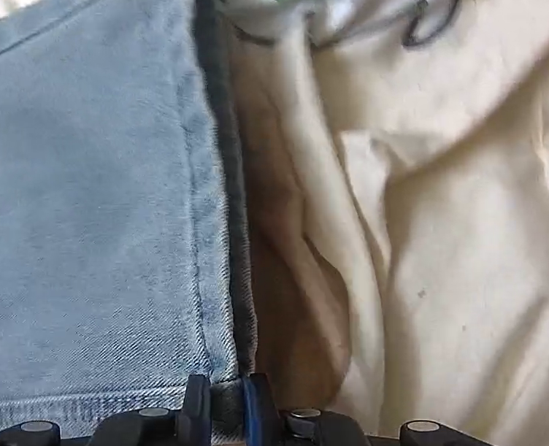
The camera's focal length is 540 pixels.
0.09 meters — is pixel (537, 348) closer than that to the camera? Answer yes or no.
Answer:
no
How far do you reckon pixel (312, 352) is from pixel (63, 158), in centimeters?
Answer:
12.6
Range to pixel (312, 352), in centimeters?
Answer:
19.4
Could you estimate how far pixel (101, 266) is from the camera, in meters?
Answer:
0.194
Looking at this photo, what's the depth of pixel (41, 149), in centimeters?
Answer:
21.8
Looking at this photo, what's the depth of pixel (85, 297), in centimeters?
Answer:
19.4
